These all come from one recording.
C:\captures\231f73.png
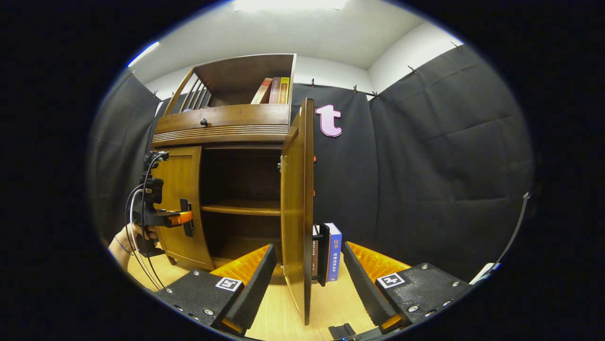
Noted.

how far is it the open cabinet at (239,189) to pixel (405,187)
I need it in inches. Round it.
~40 inches
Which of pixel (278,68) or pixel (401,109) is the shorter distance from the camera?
Pixel (278,68)
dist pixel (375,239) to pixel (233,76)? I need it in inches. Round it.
~64 inches
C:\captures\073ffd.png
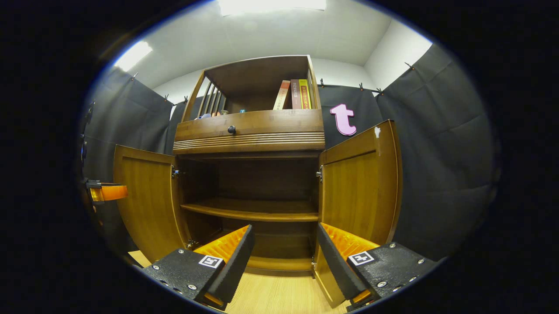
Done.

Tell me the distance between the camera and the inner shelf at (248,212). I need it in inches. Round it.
~19 inches
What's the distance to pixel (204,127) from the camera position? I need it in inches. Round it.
~18 inches
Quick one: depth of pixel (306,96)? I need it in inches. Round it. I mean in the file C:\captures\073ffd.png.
~24 inches
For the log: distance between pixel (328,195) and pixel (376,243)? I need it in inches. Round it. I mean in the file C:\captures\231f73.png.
~23 inches
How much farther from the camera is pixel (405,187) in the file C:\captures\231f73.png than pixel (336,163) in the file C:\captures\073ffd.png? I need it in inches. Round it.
19 inches
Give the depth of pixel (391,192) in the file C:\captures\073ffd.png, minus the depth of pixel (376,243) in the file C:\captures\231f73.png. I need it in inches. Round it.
-33 inches
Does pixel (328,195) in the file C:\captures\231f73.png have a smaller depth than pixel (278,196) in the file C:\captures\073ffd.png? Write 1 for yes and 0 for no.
0
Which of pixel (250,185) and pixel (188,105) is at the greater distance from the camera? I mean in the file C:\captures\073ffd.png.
Pixel (250,185)
